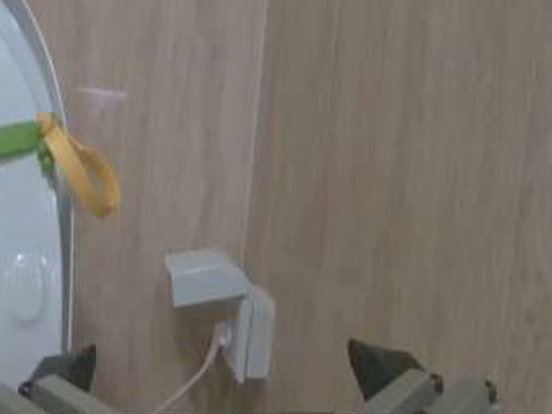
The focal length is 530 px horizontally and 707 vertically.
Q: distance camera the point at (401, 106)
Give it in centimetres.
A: About 52.5 cm.
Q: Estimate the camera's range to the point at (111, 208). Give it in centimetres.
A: About 46.8 cm.
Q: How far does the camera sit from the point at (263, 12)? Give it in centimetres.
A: About 88.8 cm.
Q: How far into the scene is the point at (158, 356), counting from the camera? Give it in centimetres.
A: About 87.0 cm.
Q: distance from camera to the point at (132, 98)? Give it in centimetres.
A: About 82.8 cm.
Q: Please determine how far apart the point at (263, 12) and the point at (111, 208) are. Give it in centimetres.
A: About 50.5 cm.
